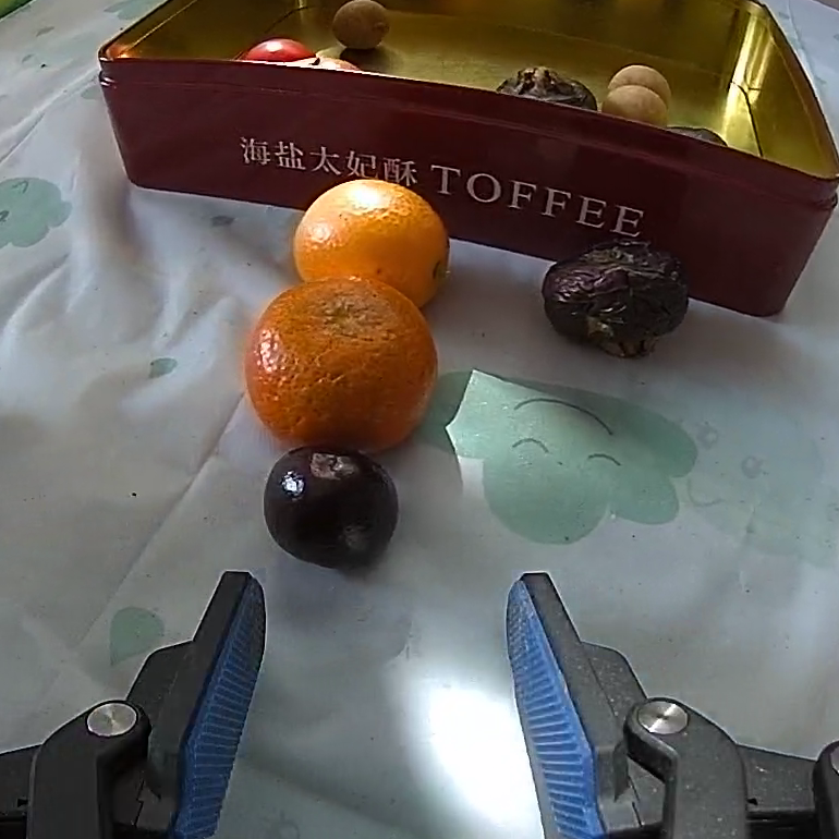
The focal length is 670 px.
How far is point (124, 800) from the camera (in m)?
0.063
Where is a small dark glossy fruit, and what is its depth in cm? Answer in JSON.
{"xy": [330, 507], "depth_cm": 12.7}
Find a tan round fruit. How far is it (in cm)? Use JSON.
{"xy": [633, 104], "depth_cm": 21.5}
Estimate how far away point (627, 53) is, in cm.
28.2
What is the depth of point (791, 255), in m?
0.162
